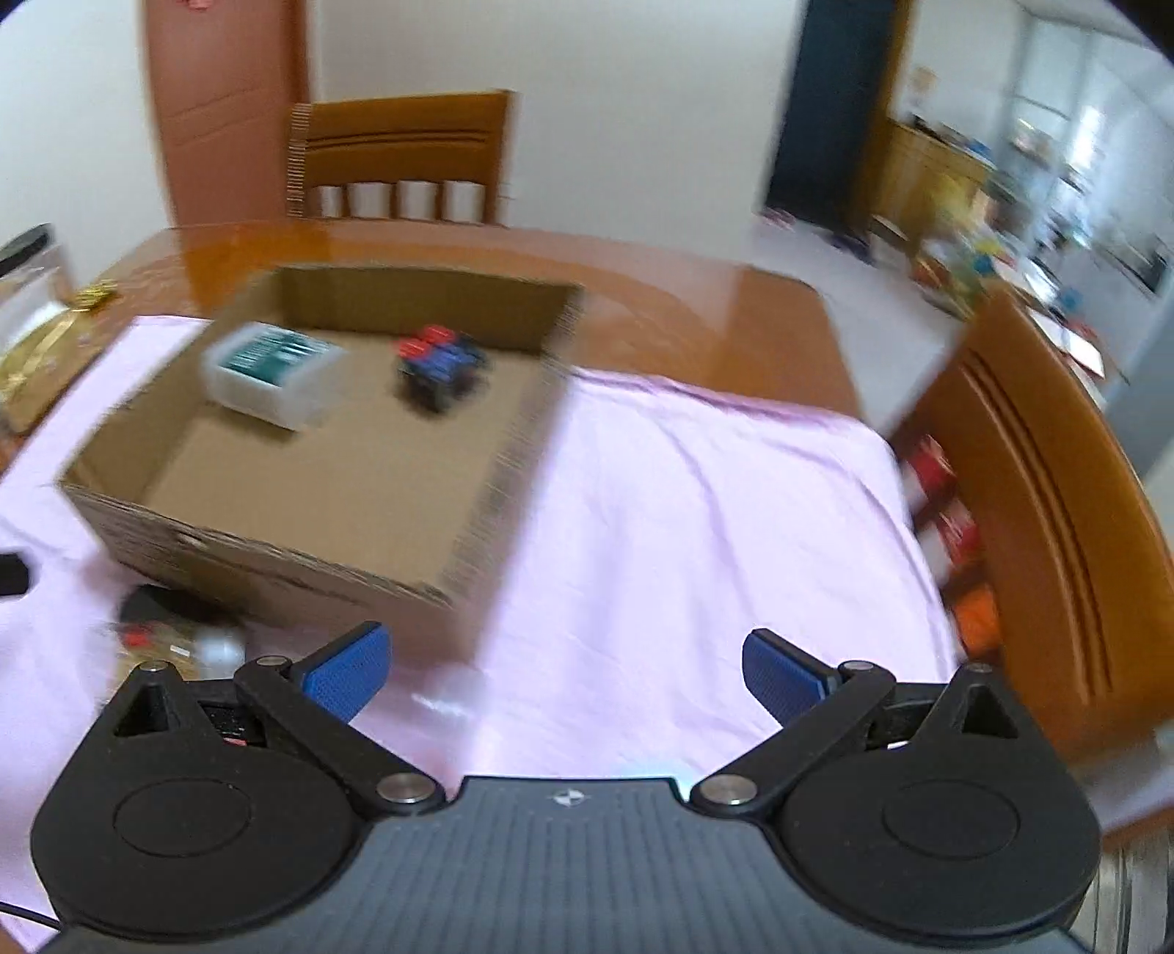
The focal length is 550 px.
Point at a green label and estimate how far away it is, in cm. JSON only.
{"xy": [275, 352], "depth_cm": 29.8}
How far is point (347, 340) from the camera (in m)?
0.388
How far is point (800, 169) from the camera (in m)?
2.973
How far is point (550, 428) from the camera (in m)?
0.308
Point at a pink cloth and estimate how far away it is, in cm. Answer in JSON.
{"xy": [690, 518], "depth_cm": 31.1}
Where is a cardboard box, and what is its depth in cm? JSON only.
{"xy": [389, 511], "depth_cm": 28.4}
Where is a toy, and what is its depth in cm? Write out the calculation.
Position in the image: (442, 362)
Edge pixels: (407, 390), (469, 337)
Size in the image = √((469 - 407)² + (390 - 337)²) = 82 px
True size ≈ 5.3 cm
Distance = focal length · true size / size in the image = 550 · 5.3 / 82 = 35.5 cm
